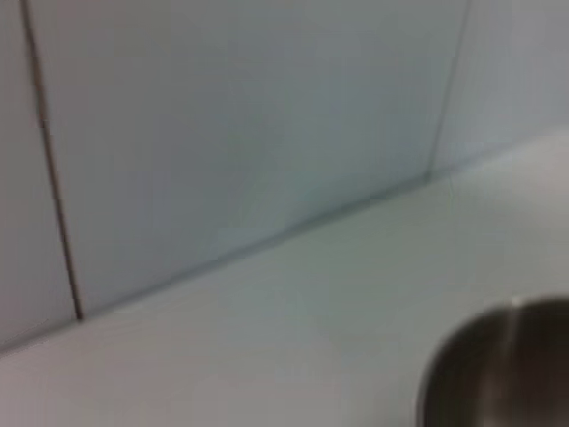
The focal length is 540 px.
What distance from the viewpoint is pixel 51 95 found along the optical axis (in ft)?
1.011

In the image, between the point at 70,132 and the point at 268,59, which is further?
the point at 268,59

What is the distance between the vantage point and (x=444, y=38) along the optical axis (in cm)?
50.6

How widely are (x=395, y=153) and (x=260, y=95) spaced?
0.194 metres

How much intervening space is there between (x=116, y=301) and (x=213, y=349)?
8.8 cm

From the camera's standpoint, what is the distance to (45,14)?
0.287 metres

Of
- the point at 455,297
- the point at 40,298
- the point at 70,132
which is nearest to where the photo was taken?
the point at 70,132

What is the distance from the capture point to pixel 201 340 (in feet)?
1.241

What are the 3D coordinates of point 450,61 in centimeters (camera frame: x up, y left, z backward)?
(14.9, -16.6, -52.8)

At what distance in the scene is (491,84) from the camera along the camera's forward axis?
1.953 ft

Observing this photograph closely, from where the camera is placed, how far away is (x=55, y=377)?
348mm

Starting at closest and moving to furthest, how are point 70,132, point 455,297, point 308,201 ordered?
point 70,132 → point 455,297 → point 308,201

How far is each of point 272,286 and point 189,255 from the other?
0.230ft

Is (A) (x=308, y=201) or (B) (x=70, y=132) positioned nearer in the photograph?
(B) (x=70, y=132)

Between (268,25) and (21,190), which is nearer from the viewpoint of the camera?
(21,190)

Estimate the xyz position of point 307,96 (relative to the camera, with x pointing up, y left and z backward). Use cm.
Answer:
(9.4, -2.3, -42.9)

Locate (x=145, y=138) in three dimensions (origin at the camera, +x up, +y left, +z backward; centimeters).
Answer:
(5.1, 8.7, -35.7)

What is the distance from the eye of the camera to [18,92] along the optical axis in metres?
0.303

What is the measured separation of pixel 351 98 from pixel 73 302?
27.4 centimetres

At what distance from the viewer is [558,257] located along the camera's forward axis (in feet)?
1.575

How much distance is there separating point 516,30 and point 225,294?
419 millimetres

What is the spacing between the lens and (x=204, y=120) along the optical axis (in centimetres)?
38.0

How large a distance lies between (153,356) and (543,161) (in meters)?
0.513
